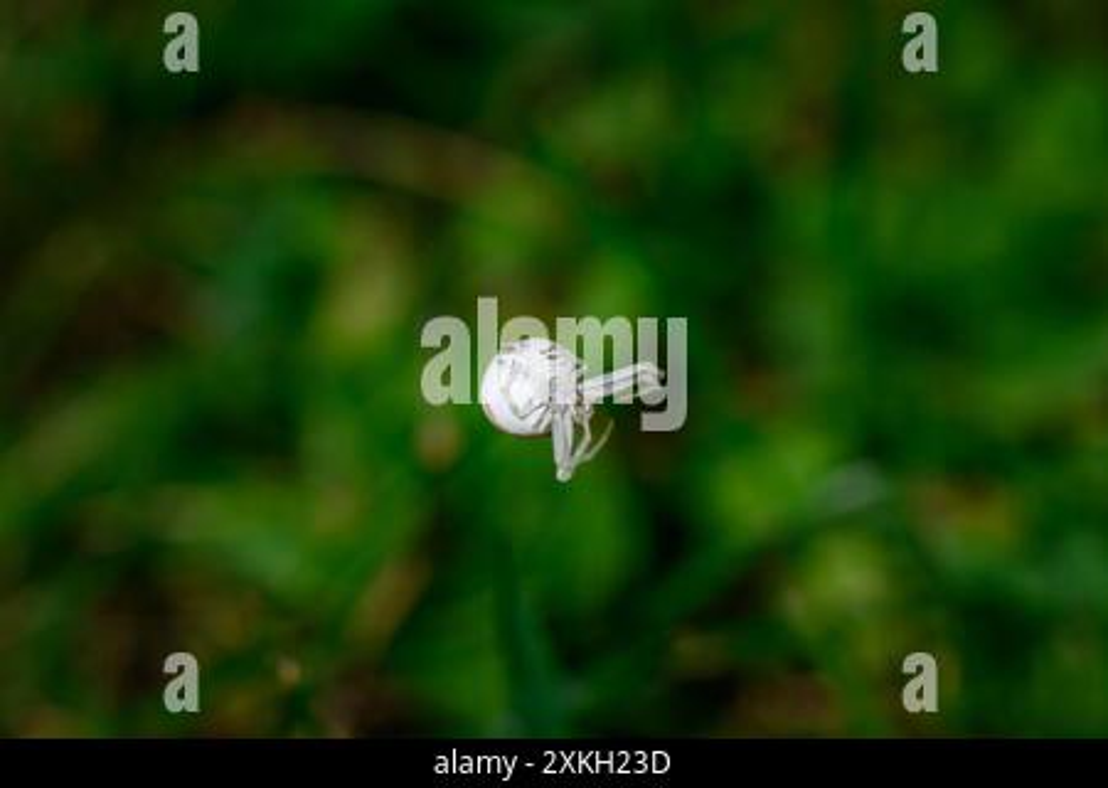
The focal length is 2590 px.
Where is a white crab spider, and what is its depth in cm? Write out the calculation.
Position in the image: (555, 397)
Opposite edges: (481, 387), (658, 390)
Size in pixels = sqrt((658 - 481)^2 + (390 - 387)^2) = 177 px
True size ≈ 1.4 cm
Distance = focal length * true size / size in pixels = 2590 * 1.4 / 177 = 20.5 cm
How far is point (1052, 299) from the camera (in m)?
0.267
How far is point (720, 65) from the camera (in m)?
0.283
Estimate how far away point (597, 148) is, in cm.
28.0
